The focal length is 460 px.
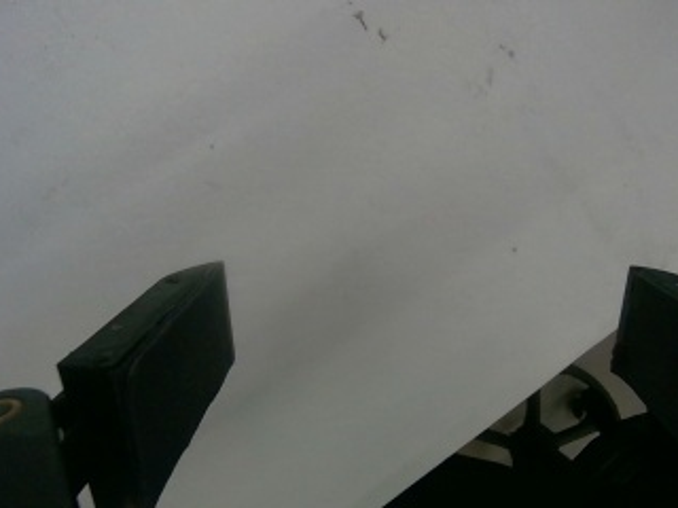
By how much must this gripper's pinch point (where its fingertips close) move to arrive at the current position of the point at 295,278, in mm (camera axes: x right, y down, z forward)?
(-35, 2, 65)

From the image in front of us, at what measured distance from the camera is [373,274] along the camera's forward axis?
0.180 metres

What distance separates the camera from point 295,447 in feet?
0.586

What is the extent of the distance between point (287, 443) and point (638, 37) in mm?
223

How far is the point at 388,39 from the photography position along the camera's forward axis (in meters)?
0.179

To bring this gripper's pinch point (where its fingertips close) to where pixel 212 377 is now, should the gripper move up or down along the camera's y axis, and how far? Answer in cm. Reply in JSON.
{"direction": "down", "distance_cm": 1.7}

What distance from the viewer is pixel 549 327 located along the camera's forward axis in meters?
0.185

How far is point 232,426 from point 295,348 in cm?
3.8

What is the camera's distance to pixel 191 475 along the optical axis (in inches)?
6.93

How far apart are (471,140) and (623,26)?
0.280ft

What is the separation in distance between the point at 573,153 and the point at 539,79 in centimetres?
3.4

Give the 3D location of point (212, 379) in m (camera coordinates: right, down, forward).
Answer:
(-0.025, 0.025, 0.093)

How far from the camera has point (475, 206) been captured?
0.182 metres

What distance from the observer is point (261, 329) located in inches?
6.97

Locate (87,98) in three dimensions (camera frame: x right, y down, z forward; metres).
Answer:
(-0.090, -0.056, 0.171)

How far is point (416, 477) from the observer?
182 mm

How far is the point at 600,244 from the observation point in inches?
7.34

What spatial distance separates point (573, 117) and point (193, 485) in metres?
0.210

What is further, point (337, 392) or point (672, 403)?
point (337, 392)

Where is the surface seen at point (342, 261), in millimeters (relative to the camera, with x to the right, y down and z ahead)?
(2, 3, 179)

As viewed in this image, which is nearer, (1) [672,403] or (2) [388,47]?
(1) [672,403]

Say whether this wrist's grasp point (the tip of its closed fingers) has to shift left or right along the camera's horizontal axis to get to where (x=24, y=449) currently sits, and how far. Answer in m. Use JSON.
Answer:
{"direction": "left", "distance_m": 0.056}

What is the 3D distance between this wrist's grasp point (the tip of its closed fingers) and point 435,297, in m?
0.073

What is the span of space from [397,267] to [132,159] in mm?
106
